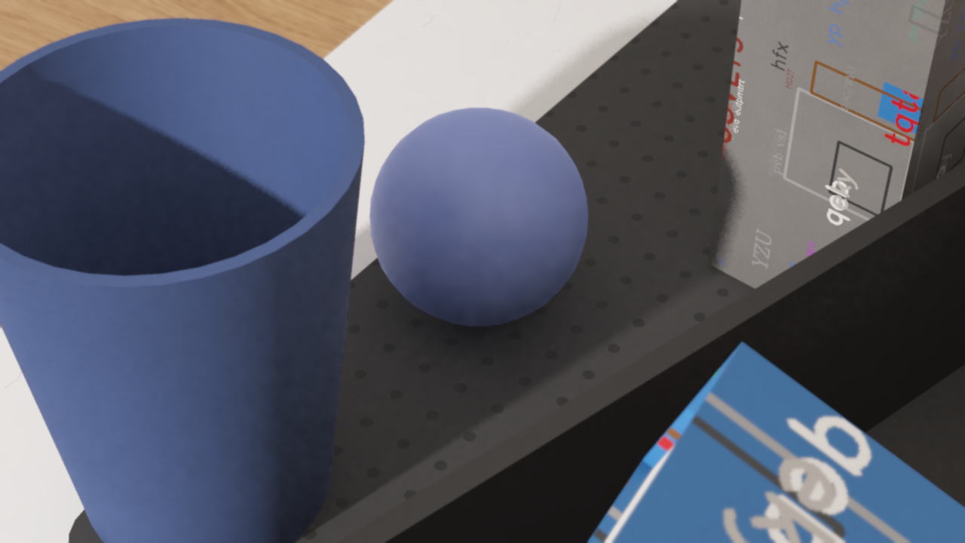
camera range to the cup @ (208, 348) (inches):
14
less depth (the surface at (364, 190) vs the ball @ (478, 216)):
ball @ (478, 216)
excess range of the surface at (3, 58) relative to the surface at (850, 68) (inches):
47
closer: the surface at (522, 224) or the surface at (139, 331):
surface at (139, 331)
